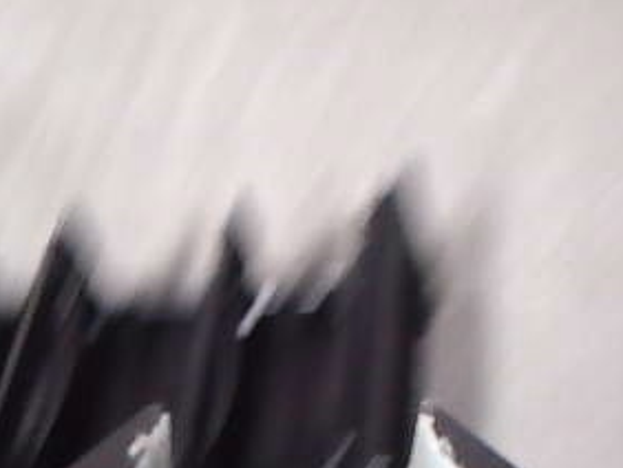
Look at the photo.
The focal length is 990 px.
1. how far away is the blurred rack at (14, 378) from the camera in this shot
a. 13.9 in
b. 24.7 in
a
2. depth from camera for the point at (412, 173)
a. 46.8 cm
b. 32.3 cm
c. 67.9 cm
a
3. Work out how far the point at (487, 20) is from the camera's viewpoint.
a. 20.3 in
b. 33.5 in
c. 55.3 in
a
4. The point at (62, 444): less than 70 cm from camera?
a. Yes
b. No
a
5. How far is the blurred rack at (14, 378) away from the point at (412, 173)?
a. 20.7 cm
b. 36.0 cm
a
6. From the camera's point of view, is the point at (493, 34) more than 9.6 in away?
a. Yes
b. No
a
